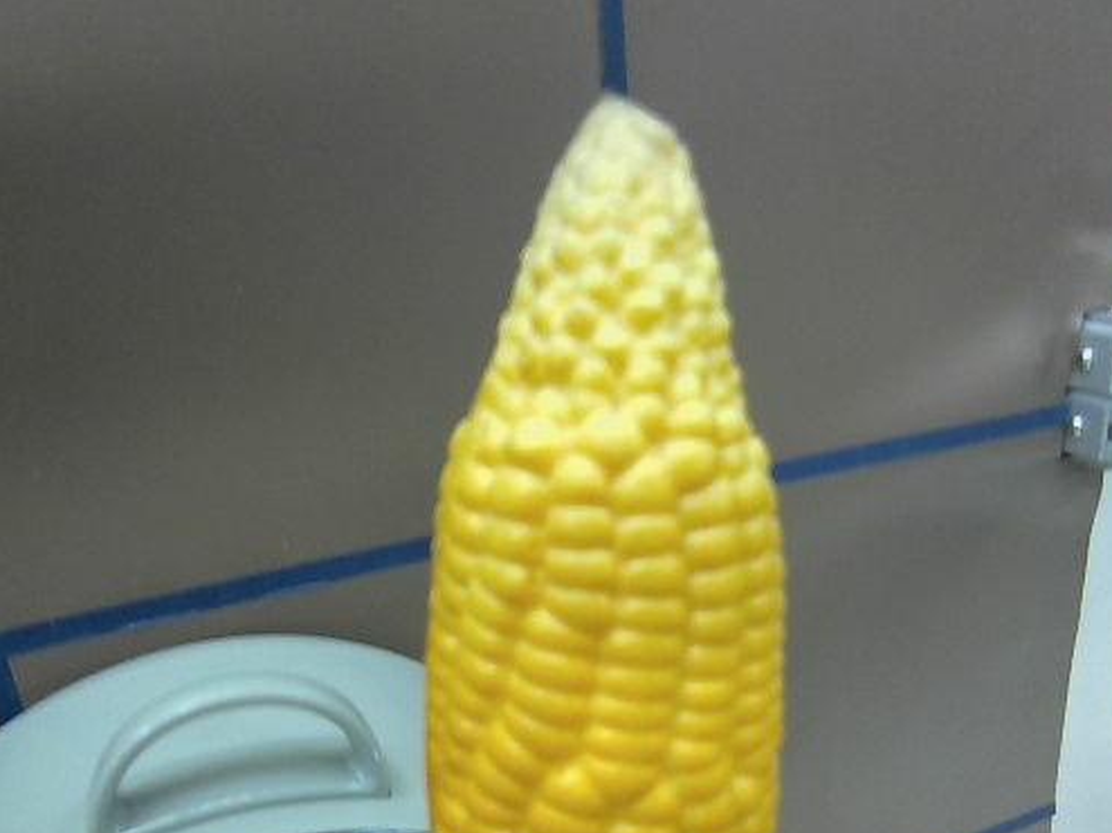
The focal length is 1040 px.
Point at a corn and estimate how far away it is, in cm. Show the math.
Location: (609, 625)
Edges: (432, 587), (782, 587)
Size in the image = 782 - 432 = 350 px
Physical size ≈ 3.7 cm
Distance from the camera = focal length * physical size / size in the image = 1040 * 3.7 / 350 = 11.0 cm
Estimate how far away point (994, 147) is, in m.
0.408
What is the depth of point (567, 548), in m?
0.102
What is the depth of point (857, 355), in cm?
41.9
